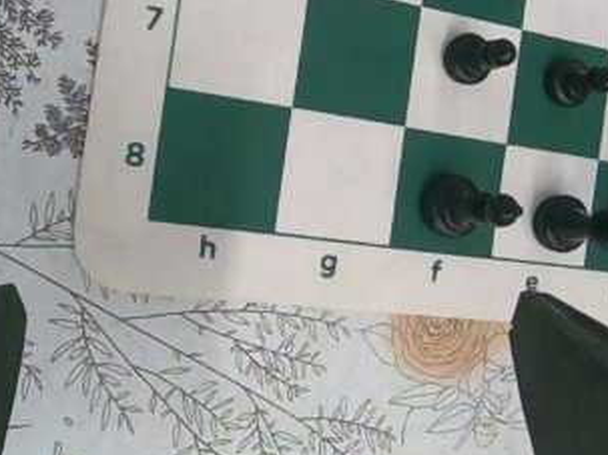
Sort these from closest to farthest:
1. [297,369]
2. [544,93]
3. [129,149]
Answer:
1. [129,149]
2. [297,369]
3. [544,93]

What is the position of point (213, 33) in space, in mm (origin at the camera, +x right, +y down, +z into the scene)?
(-25, -54, 239)

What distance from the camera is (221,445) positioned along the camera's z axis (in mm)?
251

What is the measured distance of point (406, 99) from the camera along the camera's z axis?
0.861 feet

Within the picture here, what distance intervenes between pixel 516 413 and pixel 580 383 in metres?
0.177

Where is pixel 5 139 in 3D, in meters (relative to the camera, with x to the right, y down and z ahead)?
(-0.078, -0.023, 0.222)

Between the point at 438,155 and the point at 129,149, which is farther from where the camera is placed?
the point at 438,155

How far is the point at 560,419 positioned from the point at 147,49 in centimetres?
15.3

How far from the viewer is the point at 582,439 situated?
0.387 feet

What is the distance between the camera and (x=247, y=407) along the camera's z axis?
253 mm

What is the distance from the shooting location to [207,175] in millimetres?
242

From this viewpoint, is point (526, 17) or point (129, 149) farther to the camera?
point (526, 17)

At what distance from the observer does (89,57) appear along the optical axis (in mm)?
228

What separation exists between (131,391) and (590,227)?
0.150m

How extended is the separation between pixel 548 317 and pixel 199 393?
5.39 inches

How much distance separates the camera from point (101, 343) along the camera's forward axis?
9.27 inches

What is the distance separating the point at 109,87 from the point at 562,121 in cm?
14.8

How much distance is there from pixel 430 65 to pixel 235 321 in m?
0.098

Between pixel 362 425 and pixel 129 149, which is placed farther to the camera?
pixel 362 425

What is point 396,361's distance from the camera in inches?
10.64

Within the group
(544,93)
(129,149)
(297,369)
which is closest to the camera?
(129,149)

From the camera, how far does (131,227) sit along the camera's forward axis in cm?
23.5

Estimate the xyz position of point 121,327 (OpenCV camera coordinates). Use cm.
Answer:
(-5.0, 2.7, 23.7)
